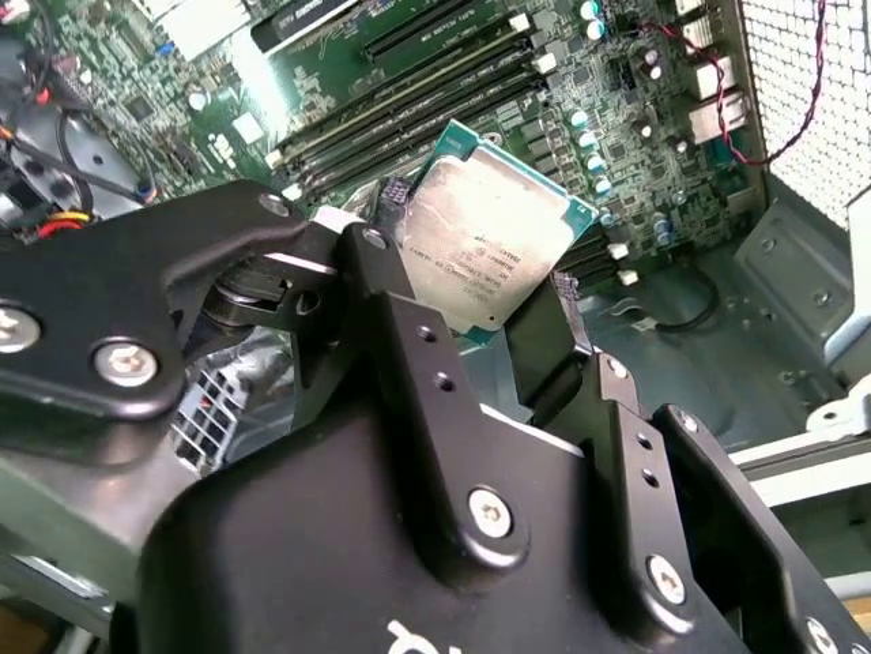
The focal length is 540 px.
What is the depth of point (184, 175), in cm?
30.8
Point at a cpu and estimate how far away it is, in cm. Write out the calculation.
Location: (491, 243)
Edges: (415, 183), (541, 283)
Size in pixels = √((541 − 415)² + (283 − 183)²) = 161 px
Actual size ≈ 4.5 cm
Depth = focal length × actual size ÷ size in pixels = 540 × 4.5 ÷ 161 = 15.1 cm
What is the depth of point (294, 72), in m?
0.274
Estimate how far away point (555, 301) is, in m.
0.144
